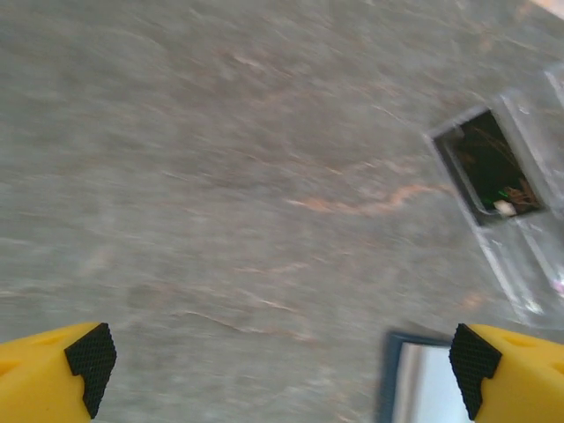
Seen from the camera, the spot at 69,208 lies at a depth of 23.2 cm.
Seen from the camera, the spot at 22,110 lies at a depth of 23.4 cm.
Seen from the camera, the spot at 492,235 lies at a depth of 31.7 cm.
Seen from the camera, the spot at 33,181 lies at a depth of 22.9 cm.
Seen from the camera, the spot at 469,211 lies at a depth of 31.4 cm.
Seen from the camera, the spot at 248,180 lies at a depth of 26.8 cm.
